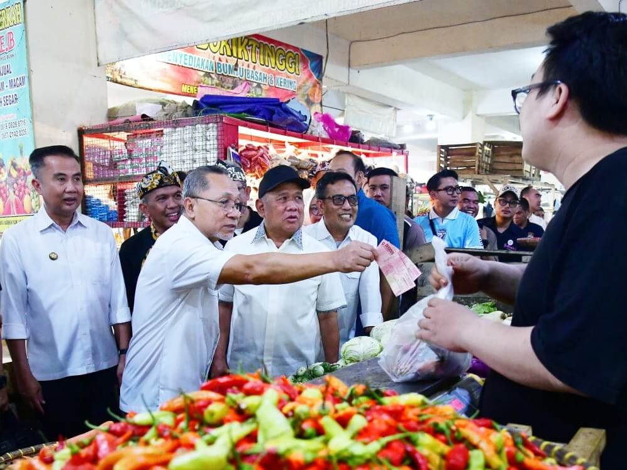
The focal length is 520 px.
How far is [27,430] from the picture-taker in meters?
3.07

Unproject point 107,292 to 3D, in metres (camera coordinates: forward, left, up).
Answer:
(3.46, 1.37, -0.38)

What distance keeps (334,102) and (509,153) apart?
391 centimetres

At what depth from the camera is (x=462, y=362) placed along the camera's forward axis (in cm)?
189

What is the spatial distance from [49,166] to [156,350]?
1.45 meters

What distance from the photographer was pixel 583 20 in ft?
4.30

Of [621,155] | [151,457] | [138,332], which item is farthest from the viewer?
[138,332]

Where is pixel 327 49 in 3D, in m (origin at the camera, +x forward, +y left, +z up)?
(8.47, -0.24, 3.04)

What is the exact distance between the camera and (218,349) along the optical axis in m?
3.16

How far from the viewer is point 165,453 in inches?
41.3

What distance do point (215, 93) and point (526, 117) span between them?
5.85 m

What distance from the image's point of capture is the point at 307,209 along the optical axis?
5811mm

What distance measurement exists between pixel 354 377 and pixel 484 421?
0.87 meters

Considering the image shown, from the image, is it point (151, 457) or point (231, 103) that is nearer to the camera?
point (151, 457)

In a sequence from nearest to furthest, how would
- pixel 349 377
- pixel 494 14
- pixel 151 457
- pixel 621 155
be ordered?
1. pixel 151 457
2. pixel 621 155
3. pixel 349 377
4. pixel 494 14

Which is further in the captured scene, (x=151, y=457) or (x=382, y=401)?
(x=382, y=401)

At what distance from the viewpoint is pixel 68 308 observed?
326cm

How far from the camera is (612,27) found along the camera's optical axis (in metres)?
1.26

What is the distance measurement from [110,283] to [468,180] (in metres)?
9.11

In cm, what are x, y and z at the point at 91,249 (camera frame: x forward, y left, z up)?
(339, 145, -10)

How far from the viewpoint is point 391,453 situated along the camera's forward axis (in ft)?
3.39

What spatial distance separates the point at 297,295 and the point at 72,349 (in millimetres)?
1468

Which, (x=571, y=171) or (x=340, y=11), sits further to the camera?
(x=340, y=11)
